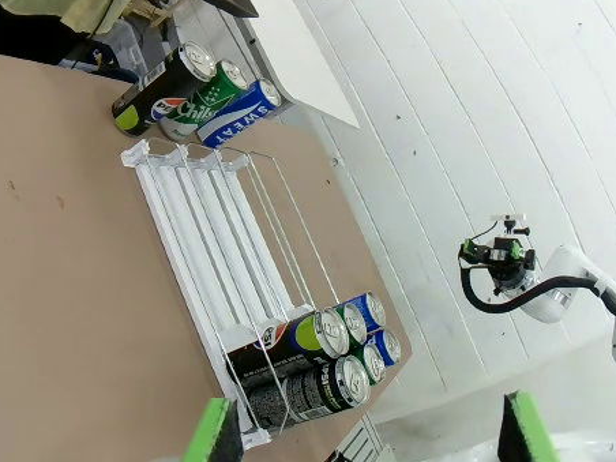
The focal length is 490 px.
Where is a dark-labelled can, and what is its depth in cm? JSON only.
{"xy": [308, 341], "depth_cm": 49.3}
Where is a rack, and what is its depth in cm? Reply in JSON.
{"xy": [203, 191], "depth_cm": 67.3}
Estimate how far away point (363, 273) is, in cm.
107.2
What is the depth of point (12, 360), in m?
0.35
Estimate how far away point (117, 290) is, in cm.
48.0
